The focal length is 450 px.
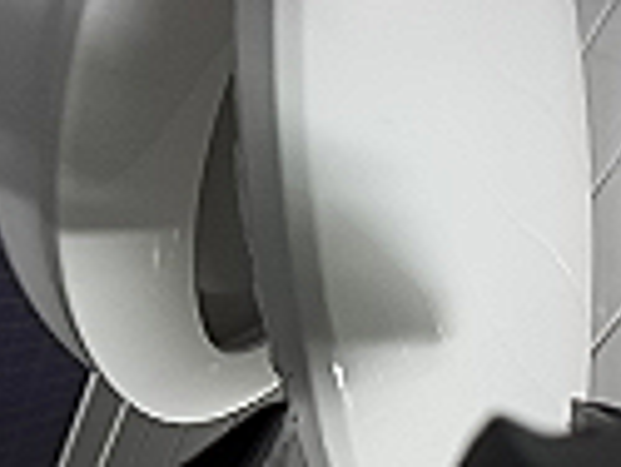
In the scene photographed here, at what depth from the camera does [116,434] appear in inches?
33.74

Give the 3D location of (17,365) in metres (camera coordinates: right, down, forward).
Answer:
(-0.481, 0.218, 0.768)

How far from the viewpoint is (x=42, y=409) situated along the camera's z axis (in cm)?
85.5

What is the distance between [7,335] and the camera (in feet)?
2.384

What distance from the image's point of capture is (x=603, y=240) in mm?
404

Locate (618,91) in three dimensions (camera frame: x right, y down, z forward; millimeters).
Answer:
(294, -135, 404)

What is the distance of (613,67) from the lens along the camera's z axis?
1.339 feet

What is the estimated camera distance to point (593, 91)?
1.369 feet

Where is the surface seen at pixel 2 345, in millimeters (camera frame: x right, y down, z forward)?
(-479, 176, 729)

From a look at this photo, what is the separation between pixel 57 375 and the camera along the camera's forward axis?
836 mm

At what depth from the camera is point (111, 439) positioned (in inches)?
33.88

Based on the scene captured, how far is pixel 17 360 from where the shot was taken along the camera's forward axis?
76.2 cm
